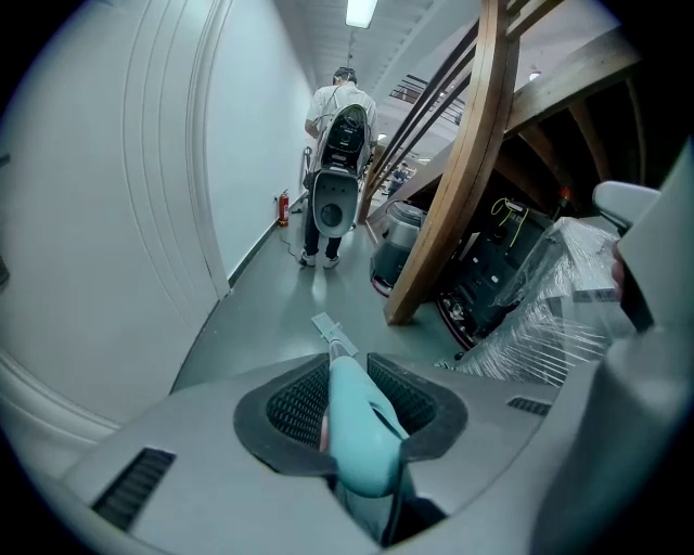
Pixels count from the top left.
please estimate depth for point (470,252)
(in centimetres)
Maybe 127.6 cm.
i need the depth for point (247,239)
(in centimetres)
The depth is 149.6 cm.
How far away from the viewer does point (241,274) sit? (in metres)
Point (241,274) sits about 1.416 m away.
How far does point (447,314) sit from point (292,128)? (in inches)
It's about 125.2 in.
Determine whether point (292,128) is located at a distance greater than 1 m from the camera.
Yes
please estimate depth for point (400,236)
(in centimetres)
Looks like 127.0 cm.
